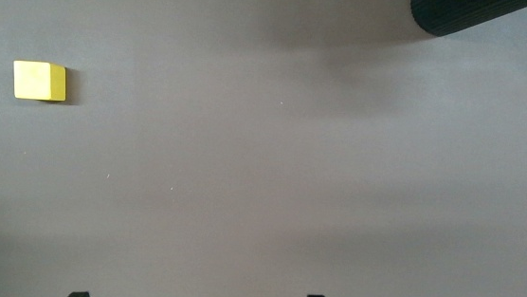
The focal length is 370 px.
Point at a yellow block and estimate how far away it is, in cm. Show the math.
Pixel: (40, 81)
Endpoints: (40, 61), (40, 100)
Size in pixels = 100 − 61 = 39 px
Physical size ≈ 5.1 cm
Distance = focal length × physical size / size in pixels = 370 × 5.1 / 39 = 48.4 cm
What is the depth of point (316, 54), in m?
0.523
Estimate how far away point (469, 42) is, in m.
0.516
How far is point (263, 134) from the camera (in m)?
0.541
